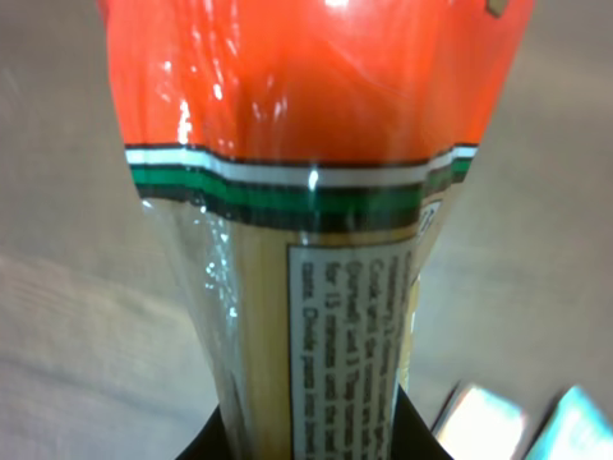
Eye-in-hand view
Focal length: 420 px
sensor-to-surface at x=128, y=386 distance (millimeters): 330
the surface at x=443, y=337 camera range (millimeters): 344
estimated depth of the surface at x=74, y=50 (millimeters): 405
